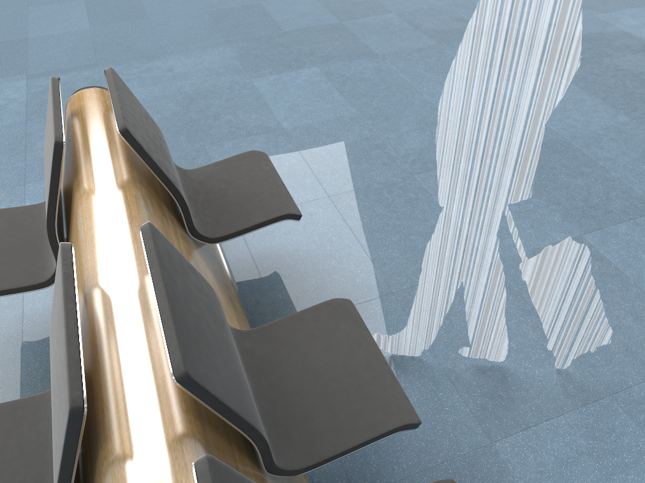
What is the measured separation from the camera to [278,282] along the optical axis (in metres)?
2.47

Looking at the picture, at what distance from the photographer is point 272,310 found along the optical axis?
2344mm

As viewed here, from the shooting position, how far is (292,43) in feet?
14.5

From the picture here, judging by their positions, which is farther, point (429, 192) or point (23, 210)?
point (429, 192)

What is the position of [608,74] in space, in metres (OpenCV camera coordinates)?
(1.97, -1.15, 3.89)

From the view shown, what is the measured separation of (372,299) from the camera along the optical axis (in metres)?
2.38

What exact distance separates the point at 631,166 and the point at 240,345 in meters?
2.47

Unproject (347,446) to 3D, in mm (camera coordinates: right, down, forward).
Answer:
(64, 532, 1465)

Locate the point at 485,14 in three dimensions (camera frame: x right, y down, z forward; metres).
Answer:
(0.37, -0.52, 1.30)

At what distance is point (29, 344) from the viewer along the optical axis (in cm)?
224

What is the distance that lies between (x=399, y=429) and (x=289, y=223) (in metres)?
1.45

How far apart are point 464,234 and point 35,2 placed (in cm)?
519

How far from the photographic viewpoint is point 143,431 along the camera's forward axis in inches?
42.3

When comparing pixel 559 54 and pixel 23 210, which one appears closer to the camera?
pixel 559 54

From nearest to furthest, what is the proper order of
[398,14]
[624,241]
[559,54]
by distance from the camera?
1. [559,54]
2. [624,241]
3. [398,14]

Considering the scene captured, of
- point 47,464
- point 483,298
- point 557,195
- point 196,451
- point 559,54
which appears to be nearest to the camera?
point 196,451

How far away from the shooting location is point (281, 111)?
142 inches

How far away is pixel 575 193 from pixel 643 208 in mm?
320

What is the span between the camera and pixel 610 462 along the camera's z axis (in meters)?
1.83

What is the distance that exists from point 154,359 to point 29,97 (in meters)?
3.32

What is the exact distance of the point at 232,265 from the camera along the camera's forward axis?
255cm

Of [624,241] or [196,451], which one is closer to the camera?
[196,451]

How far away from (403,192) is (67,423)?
2.19m
